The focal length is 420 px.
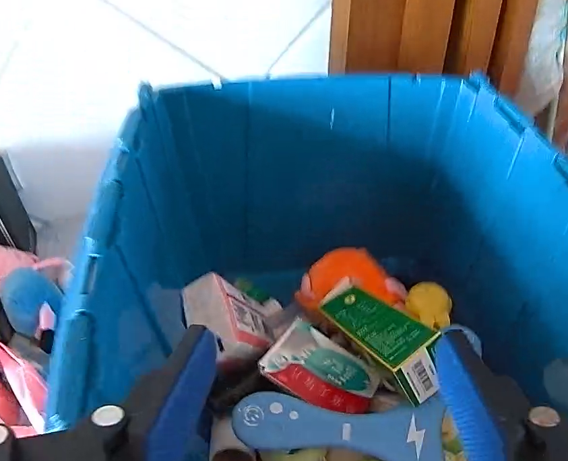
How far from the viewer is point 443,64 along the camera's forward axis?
75.1 cm

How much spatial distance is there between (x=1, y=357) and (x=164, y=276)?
265 mm

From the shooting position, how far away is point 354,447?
1.000 ft

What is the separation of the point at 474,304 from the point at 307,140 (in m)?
0.282

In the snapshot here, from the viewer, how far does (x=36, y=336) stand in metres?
0.466

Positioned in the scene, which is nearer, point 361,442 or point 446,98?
point 361,442

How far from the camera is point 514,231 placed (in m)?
0.382

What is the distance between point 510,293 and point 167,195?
0.373m

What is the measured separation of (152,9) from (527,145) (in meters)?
0.564

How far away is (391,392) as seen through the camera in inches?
14.60

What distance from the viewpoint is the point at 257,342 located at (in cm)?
41.1

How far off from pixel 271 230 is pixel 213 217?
0.270 ft

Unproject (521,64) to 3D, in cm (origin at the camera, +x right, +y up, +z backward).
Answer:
(54.6, 38.9, -79.4)

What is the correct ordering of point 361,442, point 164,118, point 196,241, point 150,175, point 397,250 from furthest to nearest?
point 397,250 → point 196,241 → point 164,118 → point 150,175 → point 361,442

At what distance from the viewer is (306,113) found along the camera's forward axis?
1.504ft

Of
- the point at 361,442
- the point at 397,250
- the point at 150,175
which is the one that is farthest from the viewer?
the point at 397,250

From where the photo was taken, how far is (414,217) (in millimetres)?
576

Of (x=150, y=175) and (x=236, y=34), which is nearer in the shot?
(x=150, y=175)

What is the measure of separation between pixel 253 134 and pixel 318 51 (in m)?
0.371

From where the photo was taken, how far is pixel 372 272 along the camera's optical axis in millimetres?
514

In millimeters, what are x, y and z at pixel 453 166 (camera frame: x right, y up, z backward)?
(213, 81, -489)

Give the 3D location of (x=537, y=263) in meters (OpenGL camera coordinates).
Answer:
(0.243, -0.033, -0.346)

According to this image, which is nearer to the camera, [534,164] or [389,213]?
[534,164]
